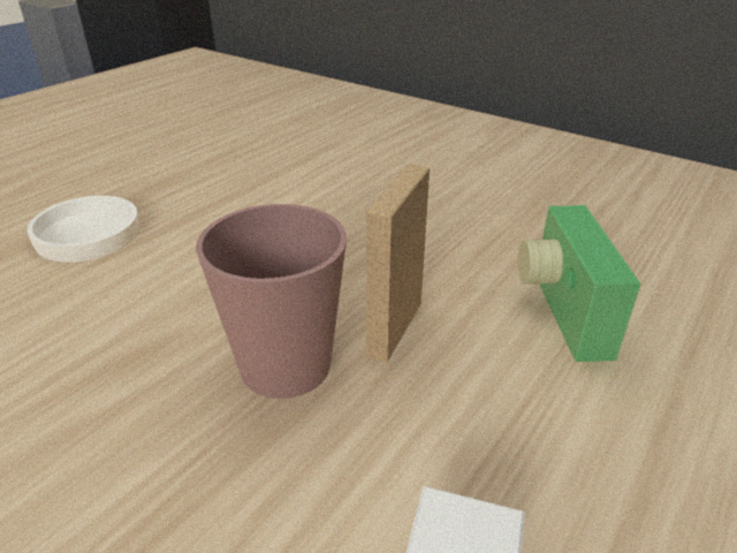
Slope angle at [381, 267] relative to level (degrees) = 90
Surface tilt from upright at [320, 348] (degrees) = 8
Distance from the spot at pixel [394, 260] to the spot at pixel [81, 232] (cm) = 29.1
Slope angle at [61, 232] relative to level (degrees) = 0
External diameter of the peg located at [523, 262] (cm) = 2.9
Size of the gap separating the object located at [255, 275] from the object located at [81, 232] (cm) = 16.1
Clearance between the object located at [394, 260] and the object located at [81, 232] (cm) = 22.2
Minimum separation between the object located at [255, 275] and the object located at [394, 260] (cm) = 1.0
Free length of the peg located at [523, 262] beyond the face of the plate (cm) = 2.1
